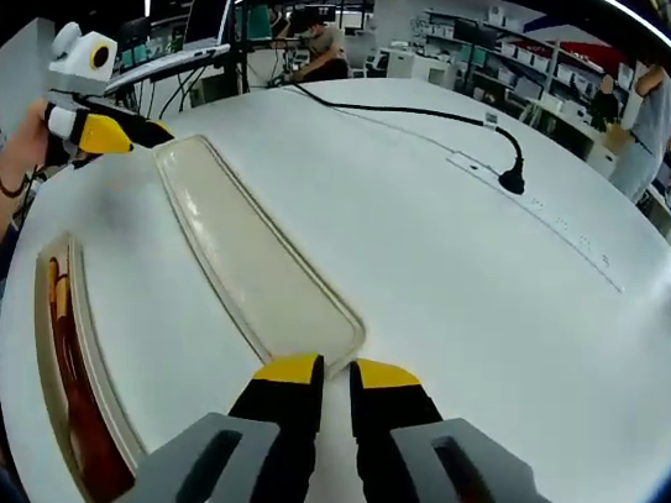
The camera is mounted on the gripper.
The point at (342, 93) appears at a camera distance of 0.50 metres.
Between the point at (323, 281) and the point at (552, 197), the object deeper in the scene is the point at (552, 197).
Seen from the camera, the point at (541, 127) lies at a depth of 2.25 metres.
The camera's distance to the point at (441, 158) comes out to 0.30 metres.
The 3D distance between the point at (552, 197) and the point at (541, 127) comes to 3.39 metres.
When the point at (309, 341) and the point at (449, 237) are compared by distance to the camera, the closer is the point at (309, 341).
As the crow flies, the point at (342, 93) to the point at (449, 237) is 0.46 metres.
